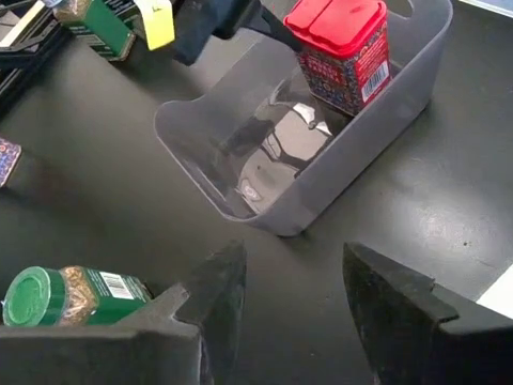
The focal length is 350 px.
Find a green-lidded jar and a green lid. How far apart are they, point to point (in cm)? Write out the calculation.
Green-lidded jar: pixel (73, 295), depth: about 23.8 cm
Green lid: pixel (35, 294), depth: about 22.7 cm
Offset in the image plane: about 1.9 cm
Depth offset = 23.8 - 22.7 = 1.1 cm
Total distance = sqrt(offset in the image plane^2 + depth offset^2) = sqrt(1.9^2 + 1.1^2) = 2.2 cm
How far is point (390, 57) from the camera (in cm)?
30.3
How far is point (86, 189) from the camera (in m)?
0.421
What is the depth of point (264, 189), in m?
0.319
